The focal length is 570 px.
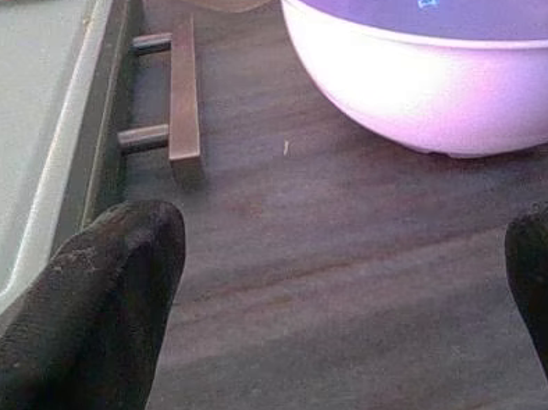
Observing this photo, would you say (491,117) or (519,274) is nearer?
(519,274)

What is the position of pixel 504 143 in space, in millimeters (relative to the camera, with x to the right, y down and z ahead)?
(68, -18, 163)

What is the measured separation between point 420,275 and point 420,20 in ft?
0.433

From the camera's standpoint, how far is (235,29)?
0.306 m

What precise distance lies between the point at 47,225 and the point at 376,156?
0.362 ft

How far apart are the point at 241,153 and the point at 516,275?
0.435ft

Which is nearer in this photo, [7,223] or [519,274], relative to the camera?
[519,274]

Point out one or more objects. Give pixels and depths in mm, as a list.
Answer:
- lilac bowl (486, 21): 237 mm

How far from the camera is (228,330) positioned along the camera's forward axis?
0.150 metres

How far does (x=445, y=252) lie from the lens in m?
0.163

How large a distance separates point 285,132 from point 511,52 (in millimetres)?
101

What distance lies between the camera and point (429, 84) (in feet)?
0.493

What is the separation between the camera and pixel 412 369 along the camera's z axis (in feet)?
0.444

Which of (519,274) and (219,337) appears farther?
(219,337)

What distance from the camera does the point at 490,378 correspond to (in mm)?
131

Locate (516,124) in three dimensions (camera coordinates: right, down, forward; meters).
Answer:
(0.068, -0.023, 0.154)

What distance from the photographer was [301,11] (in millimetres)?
165

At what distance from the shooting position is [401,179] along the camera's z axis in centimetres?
19.1
